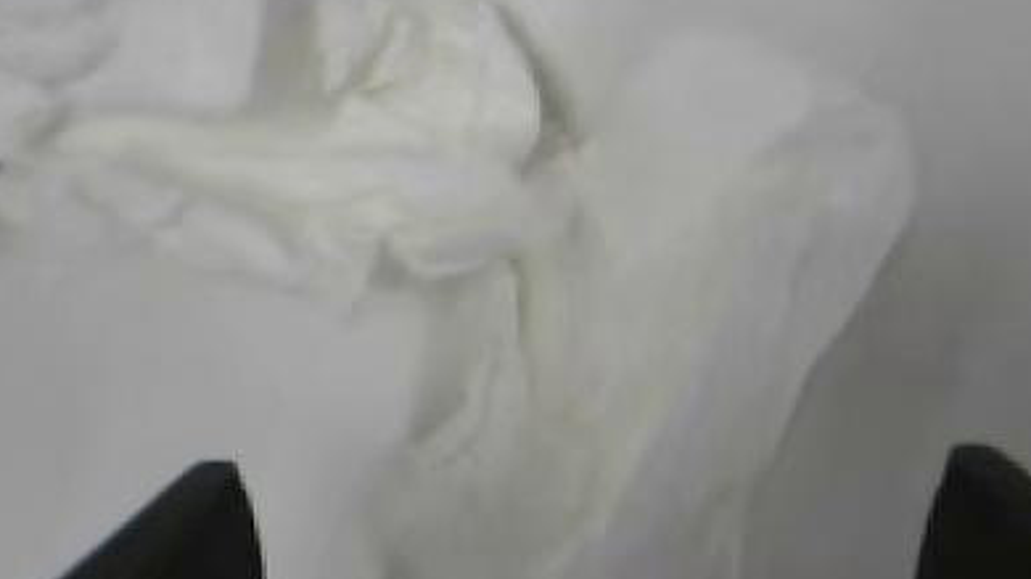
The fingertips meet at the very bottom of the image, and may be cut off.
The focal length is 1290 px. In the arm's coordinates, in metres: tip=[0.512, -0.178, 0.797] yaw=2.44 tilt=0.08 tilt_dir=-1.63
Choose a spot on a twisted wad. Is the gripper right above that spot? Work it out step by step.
Twisted wad: pixel (580, 397)
Going straight down, the gripper lands at: (603, 473)
Error right in the picture: about -0.003 m
Error up in the picture: about 0.008 m
Picture right, in the arm's axes = (cos(yaw), sin(yaw)) = (cos(2.44), sin(2.44)) = (-0.764, 0.645)
Picture up, in the arm's axes = (-sin(yaw), cos(yaw)) = (-0.645, -0.764)
Move = error right * picture right + error up * picture up = -0.003 * (-0.764, 0.645) + 0.008 * (-0.645, -0.764) = (-0.003, -0.008) m
New position = tip + move = (0.512, -0.178) + (-0.003, -0.008) = (0.509, -0.186) m
Distance to move = sqrt((-0.003)^2 + (-0.008)^2) = 0.009 m
Lined up (within 0.02 m)? 0.009 < 0.02, so yes
